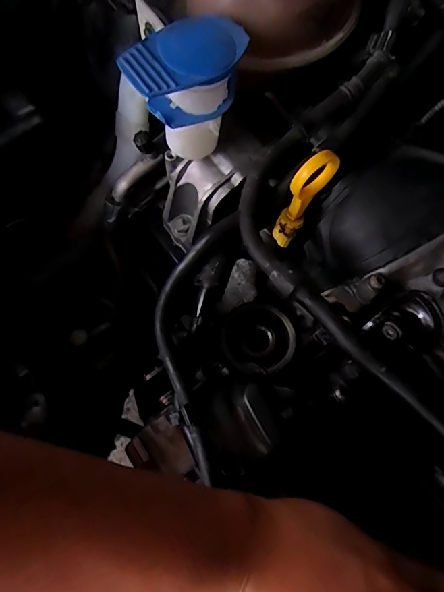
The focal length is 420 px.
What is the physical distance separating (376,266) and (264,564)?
0.203 m

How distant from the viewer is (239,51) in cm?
30.6

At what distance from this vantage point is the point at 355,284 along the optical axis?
1.033 ft

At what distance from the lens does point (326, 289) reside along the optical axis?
0.342 meters

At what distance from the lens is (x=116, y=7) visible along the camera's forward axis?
37.6cm

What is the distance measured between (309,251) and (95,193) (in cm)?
29.2

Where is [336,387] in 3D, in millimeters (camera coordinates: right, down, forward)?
(78, 62, 284)

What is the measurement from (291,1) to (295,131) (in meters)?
0.095

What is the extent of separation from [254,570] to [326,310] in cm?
15.9

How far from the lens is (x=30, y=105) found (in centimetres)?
38.9

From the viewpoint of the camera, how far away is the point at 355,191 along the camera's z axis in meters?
0.311

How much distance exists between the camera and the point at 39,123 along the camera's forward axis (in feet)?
1.306

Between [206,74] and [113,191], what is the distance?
20.2cm

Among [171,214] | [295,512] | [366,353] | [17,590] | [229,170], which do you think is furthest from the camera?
[171,214]

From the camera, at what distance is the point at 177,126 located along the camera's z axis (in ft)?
1.063

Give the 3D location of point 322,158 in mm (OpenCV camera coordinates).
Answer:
(70, -96, 290)

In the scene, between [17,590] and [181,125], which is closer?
[17,590]

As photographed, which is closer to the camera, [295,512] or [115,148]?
[295,512]

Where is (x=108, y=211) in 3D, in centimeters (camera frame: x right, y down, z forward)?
(-12.9, -9.6, 47.3)

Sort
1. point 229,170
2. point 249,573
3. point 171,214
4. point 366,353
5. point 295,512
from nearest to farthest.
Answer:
point 249,573 → point 295,512 → point 366,353 → point 229,170 → point 171,214

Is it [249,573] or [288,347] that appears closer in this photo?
[249,573]

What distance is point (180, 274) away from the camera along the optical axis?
36.1cm

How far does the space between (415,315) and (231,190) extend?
0.652 feet
